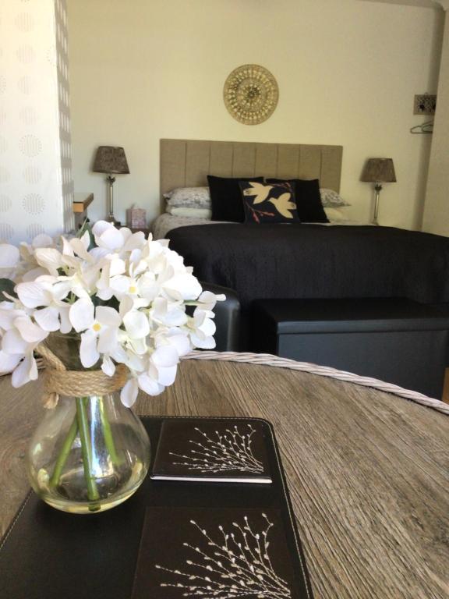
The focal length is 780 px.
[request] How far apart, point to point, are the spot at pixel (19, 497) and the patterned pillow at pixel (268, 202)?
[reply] 3.86 meters.
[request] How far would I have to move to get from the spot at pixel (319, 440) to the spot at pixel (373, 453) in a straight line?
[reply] 0.09 meters.
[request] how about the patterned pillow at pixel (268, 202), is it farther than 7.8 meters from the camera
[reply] No.
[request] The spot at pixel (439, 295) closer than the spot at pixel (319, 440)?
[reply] No.
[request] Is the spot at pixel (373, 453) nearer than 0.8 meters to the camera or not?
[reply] No.
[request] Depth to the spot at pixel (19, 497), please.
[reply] 1.18 meters.
